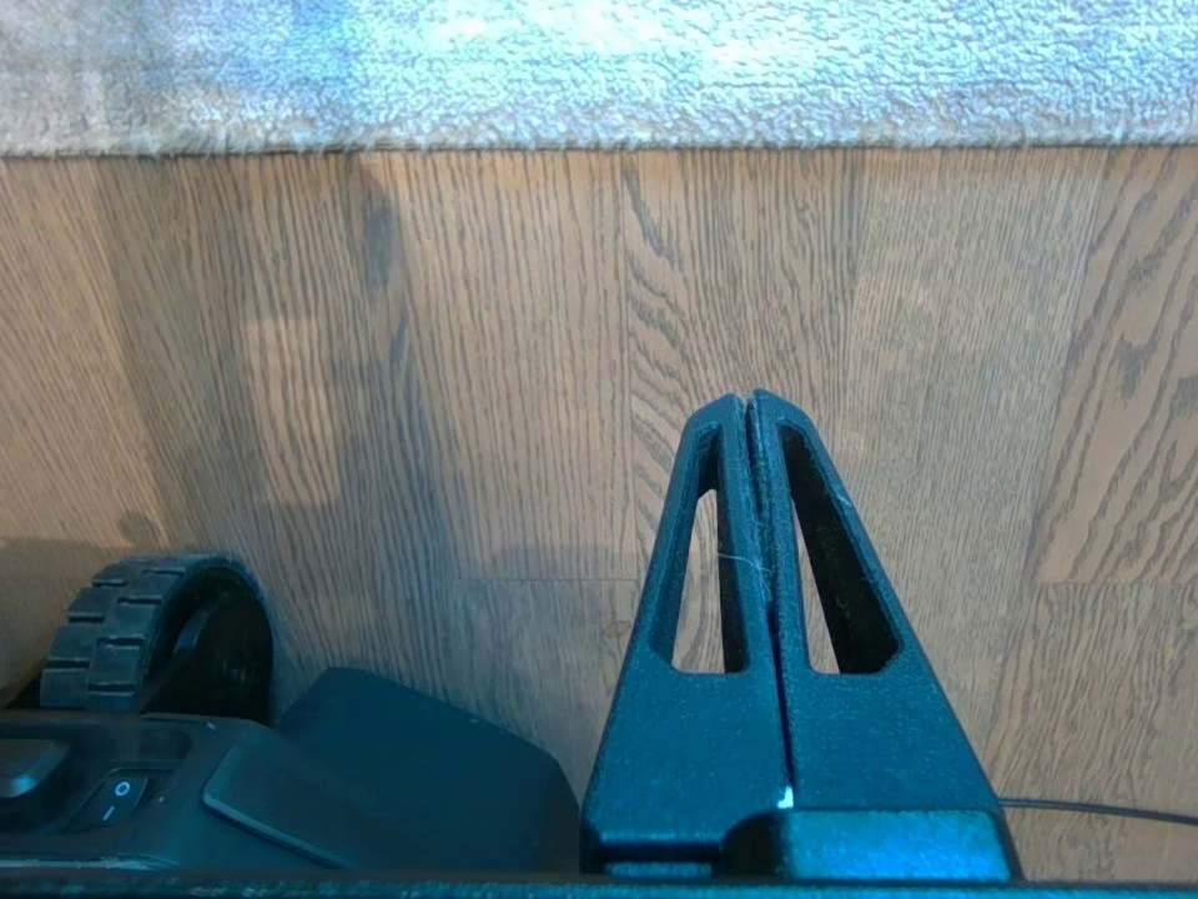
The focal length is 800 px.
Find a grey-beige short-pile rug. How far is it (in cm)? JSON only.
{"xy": [15, 76], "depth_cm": 39.5}
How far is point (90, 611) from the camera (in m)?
0.431
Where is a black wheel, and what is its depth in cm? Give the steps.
Pixel: (165, 641)
Edges: (59, 630), (271, 637)
Apparent span = sqrt((271 - 59)^2 + (637 - 630)^2) = 212 px
Real span ≈ 12.5 cm
Distance = focal length * real span / apparent span = 800 * 12.5 / 212 = 47.2 cm
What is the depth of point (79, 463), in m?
0.505
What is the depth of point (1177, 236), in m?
0.423
